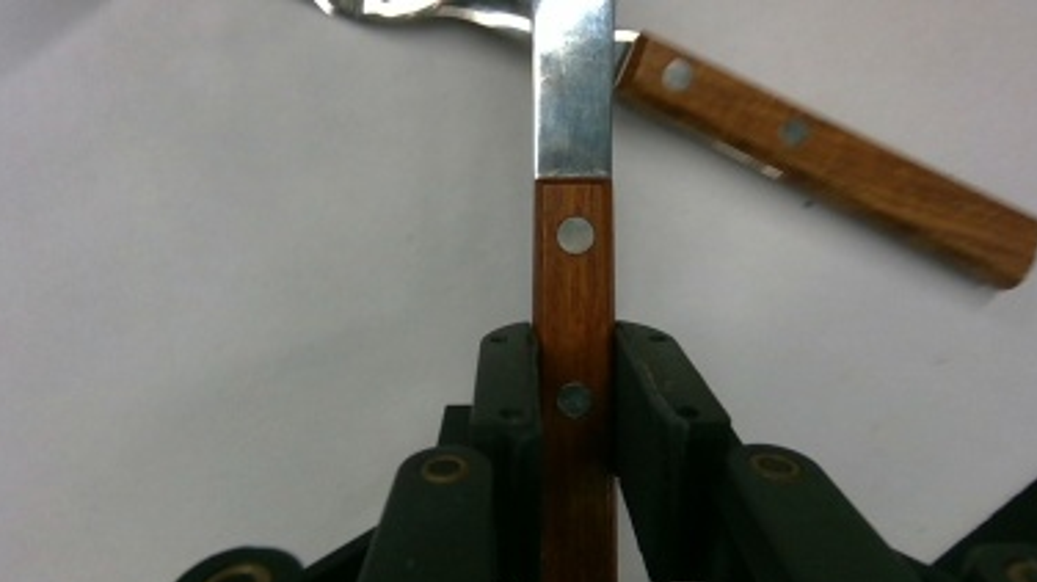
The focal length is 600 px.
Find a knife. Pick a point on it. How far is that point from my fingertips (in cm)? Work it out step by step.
Where the fingertips would meet: at (574, 371), depth ≈ 11.4 cm
Knife: at (575, 359), depth ≈ 9.1 cm
Ahead = object depth − fingertip depth = 9.1 − 11.4 = -2.3 cm
Right of the fingertips ≈ -0.2 cm
Down from the fingertips ≈ -0.3 cm
Total distance = √(ahead² + right² + down²) = √((-2.3)² + (-0.2)² + (-0.3)²) = 2.3 cm
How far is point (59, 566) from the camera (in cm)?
12.8
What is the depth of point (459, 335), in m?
0.13
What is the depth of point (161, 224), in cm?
13.0
